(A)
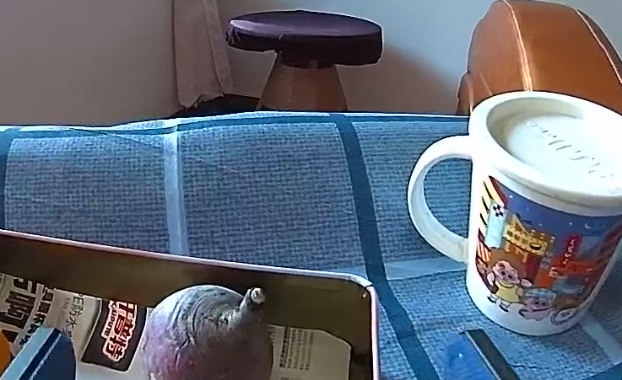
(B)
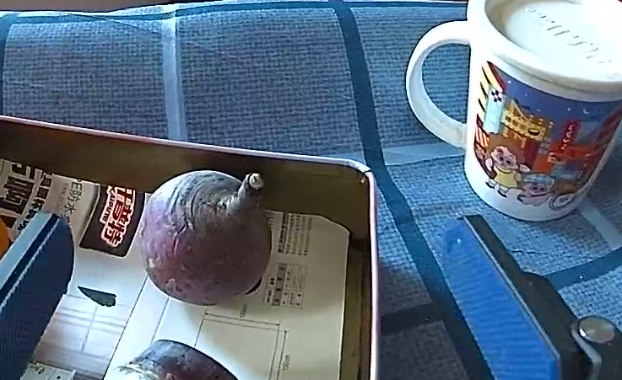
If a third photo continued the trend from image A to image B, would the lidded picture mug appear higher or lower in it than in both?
Higher.
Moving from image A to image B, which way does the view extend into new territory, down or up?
Down.
